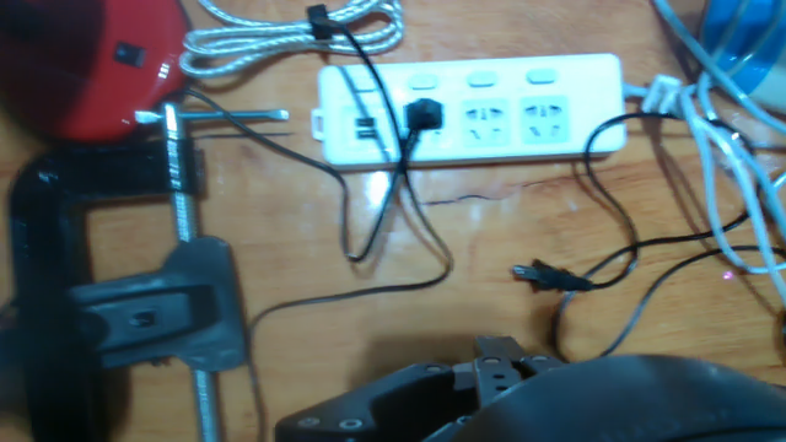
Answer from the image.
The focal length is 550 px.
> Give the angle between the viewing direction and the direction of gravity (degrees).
2°
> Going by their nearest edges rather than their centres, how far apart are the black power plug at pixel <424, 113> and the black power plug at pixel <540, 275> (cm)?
11.4cm
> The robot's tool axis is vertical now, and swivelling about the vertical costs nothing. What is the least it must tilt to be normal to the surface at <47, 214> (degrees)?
6°
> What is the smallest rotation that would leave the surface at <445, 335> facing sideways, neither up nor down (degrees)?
90°
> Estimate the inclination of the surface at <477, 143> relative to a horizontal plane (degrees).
5°
